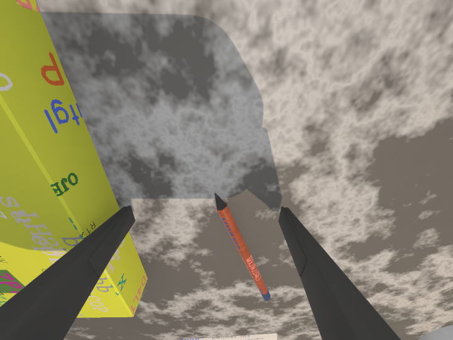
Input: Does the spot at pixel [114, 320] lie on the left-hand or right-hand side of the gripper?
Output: left
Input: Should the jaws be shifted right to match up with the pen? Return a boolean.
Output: true
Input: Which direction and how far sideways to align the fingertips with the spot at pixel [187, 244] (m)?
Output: 0.016 to the left
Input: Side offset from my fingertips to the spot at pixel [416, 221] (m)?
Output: 0.139 to the right
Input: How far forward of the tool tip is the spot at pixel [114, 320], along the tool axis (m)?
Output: 0.011
